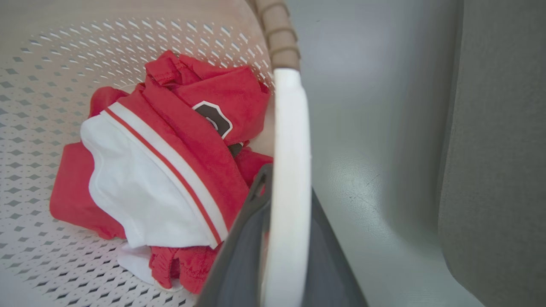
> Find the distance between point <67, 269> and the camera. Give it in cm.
16.4 cm
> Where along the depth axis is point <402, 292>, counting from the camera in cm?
19.9 cm
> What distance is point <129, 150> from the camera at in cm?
16.0 cm
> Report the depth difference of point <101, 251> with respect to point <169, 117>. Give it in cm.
2.6 cm
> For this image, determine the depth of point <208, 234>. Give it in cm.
15.3 cm
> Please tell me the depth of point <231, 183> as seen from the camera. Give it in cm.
16.9 cm
